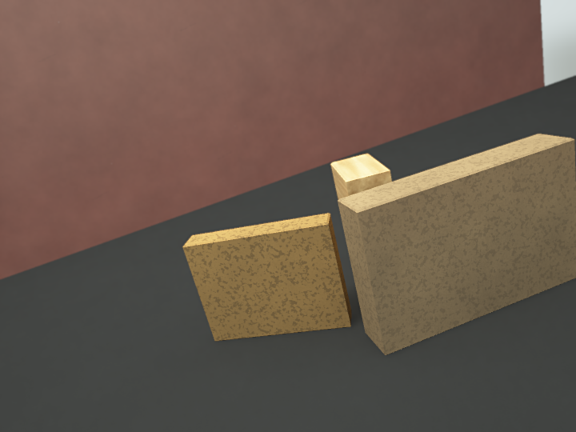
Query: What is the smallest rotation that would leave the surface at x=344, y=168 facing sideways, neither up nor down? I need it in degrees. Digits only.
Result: 90
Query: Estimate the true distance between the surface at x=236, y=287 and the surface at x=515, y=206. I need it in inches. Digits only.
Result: 5.6
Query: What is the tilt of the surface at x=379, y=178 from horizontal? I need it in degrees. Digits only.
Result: 89
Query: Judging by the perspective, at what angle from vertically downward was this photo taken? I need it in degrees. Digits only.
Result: 70
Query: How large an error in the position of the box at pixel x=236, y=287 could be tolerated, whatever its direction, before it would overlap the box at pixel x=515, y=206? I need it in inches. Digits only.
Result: 0.4
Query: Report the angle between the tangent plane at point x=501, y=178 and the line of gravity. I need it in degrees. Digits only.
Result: 0
